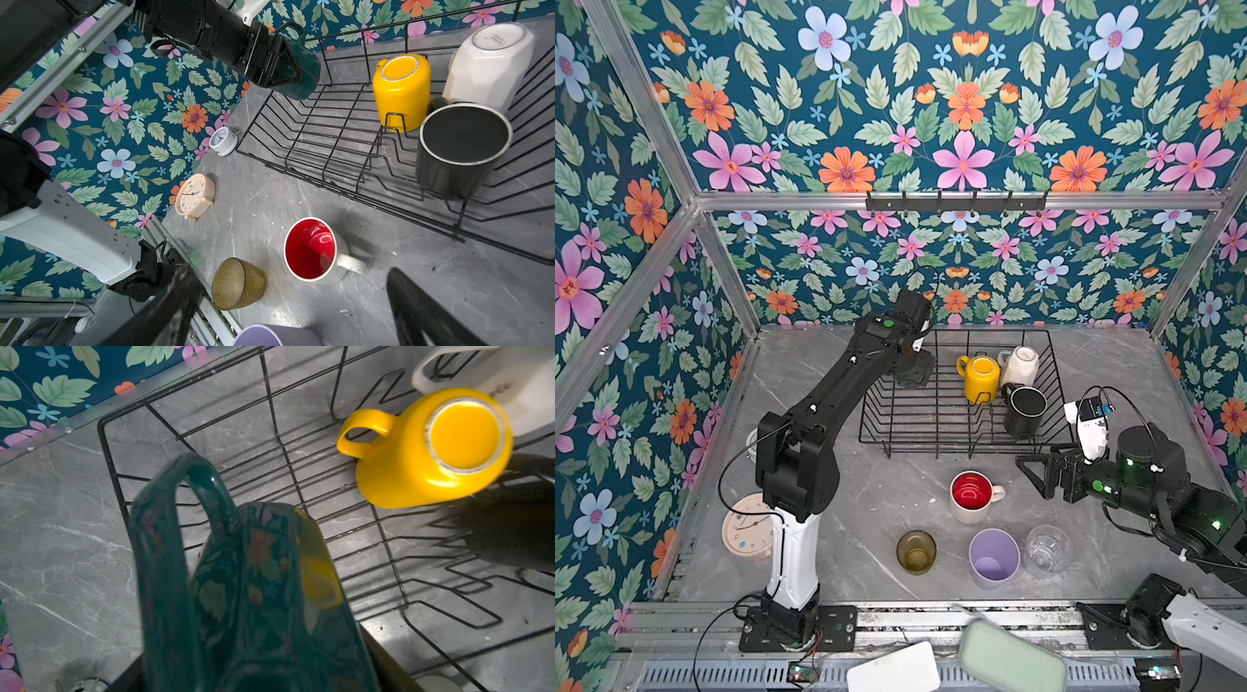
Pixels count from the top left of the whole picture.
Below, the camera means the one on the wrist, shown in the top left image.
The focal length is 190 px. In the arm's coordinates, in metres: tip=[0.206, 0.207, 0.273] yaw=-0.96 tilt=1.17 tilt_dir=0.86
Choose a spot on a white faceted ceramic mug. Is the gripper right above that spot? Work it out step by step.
White faceted ceramic mug: pixel (496, 39)
Where the gripper would land: (378, 303)
Gap right in the picture ≈ 0.220 m
Gap up in the picture ≈ 0.234 m
Picture right, in the arm's axes = (cos(yaw), sin(yaw)) = (cos(-0.96), sin(-0.96)) = (0.574, -0.819)
Picture up, in the arm's axes = (-sin(yaw), cos(yaw)) = (0.819, 0.574)
Move = gap right × picture right + gap up × picture up = 0.220 × (0.574, -0.819) + 0.234 × (0.819, 0.574) = (0.318, -0.046) m
Goal = tip + move = (0.206, 0.207) + (0.318, -0.046) = (0.524, 0.161) m
Length of the move = √(0.318² + (-0.046)²) = 0.321 m
Lined up (within 0.02 m)? 0.321 ≥ 0.02, so no
